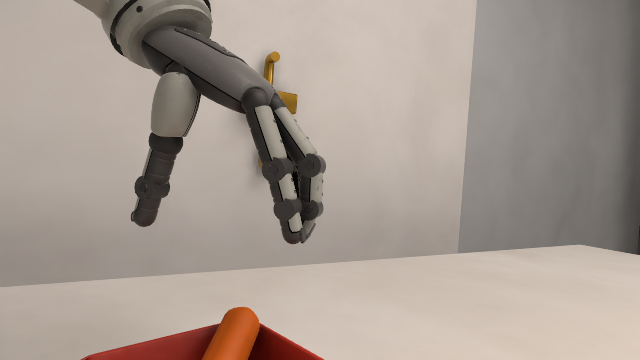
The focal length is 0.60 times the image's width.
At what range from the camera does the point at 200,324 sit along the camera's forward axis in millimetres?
417

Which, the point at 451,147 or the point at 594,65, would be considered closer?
the point at 451,147

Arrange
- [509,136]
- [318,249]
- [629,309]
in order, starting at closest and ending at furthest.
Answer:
[629,309]
[318,249]
[509,136]

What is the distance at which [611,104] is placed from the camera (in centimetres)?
203.2

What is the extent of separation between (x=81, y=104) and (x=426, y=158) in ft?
3.179

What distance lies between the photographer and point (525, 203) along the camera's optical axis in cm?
168.2

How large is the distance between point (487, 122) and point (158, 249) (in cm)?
126.6

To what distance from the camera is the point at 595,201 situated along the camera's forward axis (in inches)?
78.70

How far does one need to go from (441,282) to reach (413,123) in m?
0.689

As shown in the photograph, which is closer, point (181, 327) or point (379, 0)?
point (181, 327)

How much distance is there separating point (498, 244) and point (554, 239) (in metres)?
0.422

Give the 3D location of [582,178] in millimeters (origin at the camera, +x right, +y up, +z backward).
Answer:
(1294, 7, -1919)

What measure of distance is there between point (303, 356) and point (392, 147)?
39.36 inches

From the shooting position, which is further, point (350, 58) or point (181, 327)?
point (350, 58)

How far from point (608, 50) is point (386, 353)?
7.513 ft

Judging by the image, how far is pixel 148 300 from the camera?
1.567 feet

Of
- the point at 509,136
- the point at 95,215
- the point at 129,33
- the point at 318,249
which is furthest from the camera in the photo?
the point at 509,136

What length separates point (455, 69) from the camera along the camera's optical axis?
132.7 centimetres

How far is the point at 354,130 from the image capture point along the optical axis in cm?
112.4

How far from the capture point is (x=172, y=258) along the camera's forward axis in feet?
2.897

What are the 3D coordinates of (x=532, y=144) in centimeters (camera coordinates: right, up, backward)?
(92.0, 15.4, -168.6)

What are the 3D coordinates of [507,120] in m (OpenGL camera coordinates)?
(0.764, 0.242, -1.587)

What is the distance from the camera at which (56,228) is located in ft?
2.516
